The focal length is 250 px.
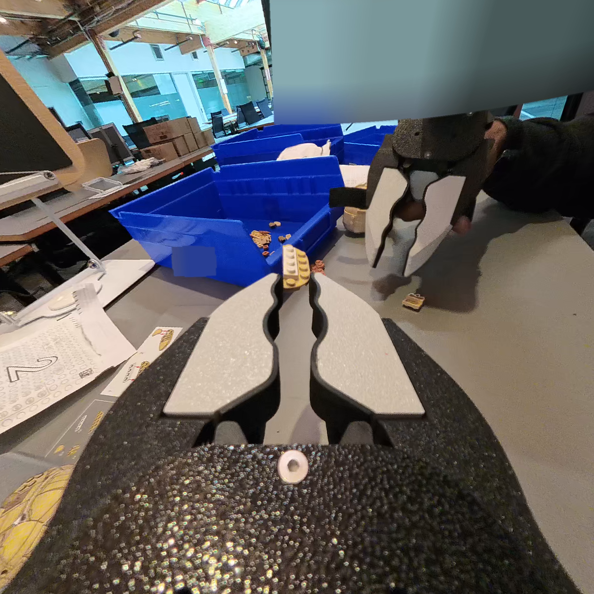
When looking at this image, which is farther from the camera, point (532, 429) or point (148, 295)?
point (148, 295)

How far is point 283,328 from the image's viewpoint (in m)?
0.260

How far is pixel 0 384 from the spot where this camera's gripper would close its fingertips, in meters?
0.329

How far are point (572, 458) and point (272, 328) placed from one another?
0.603 feet

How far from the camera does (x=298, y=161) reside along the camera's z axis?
389 millimetres

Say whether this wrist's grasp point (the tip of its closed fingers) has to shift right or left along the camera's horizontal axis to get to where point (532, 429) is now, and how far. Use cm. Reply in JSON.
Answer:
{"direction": "right", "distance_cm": 14.5}

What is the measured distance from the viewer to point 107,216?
1732 millimetres

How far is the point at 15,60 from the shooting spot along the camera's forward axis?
15.892 feet

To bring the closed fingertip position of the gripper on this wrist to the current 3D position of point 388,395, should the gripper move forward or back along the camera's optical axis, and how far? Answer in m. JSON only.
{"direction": "back", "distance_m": 0.076}

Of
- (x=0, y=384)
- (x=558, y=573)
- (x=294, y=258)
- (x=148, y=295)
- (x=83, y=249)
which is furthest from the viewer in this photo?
(x=83, y=249)

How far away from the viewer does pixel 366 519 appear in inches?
1.68

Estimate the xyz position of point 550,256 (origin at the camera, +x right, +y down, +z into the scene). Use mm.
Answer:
(265, -42, 261)

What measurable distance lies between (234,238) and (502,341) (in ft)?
0.836

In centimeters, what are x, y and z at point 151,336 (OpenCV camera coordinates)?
(-16.8, 4.6, 28.8)

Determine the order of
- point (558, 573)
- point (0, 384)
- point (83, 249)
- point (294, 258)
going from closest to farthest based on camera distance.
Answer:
point (558, 573) → point (294, 258) → point (0, 384) → point (83, 249)

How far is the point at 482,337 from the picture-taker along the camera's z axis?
0.207m

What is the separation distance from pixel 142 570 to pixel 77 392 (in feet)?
0.954

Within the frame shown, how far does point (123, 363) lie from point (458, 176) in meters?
0.367

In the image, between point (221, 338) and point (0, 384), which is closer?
point (221, 338)

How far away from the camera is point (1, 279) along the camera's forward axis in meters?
1.208

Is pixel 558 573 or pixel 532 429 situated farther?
pixel 532 429

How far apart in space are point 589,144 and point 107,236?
2356mm

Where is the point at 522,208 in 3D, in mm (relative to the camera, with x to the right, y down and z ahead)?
(287, -112, 316)

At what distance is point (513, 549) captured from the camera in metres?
0.040

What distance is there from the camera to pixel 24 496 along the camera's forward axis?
0.471 feet

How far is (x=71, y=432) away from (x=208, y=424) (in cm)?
24.1

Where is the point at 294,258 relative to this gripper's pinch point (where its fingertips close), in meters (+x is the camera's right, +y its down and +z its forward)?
(0.000, -0.012, 0.007)
